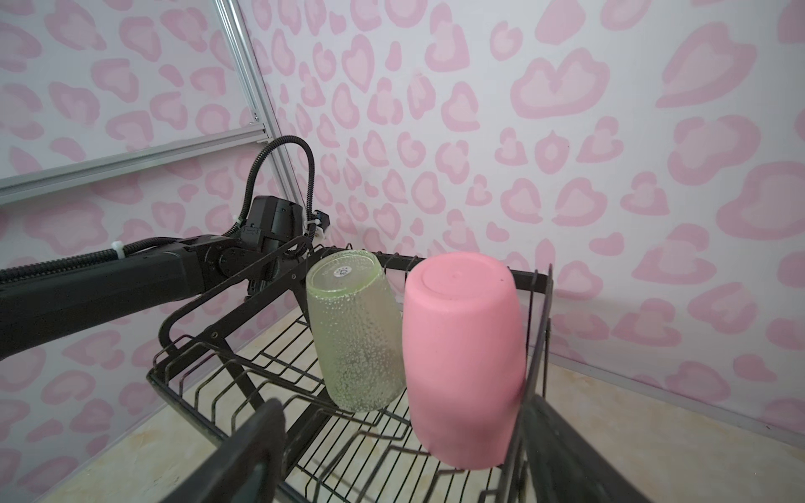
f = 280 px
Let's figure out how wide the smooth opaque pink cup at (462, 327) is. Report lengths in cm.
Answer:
That'd be about 6.7 centimeters.
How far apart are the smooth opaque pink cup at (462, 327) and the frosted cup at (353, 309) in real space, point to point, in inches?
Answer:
Around 3.2 inches.
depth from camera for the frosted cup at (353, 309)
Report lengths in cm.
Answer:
Looks like 18.8 centimeters.
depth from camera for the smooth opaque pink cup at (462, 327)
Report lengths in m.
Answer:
Approximately 0.134 meters.
